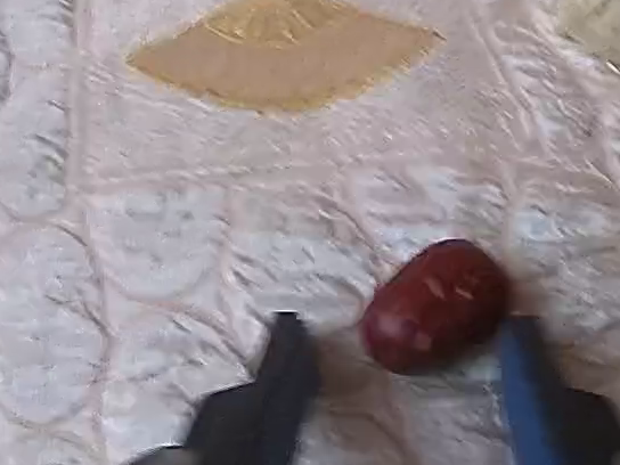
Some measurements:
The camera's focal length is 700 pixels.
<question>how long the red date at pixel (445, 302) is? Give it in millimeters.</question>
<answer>29 millimeters, roughly.</answer>
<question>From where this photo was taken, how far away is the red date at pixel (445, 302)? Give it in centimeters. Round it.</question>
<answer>12 centimeters.</answer>
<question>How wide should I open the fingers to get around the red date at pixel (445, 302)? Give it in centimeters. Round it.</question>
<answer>About 2 centimeters, judging by the image.</answer>
